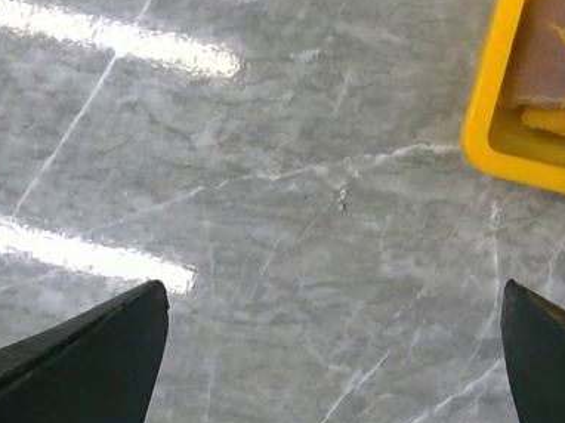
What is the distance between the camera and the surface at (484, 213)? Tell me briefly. About 33.6 centimeters.
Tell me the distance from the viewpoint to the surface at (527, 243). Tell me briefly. The surface at (527, 243) sits about 33.4 centimeters away.
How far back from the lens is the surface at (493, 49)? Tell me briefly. I'd estimate 26.6 centimeters.
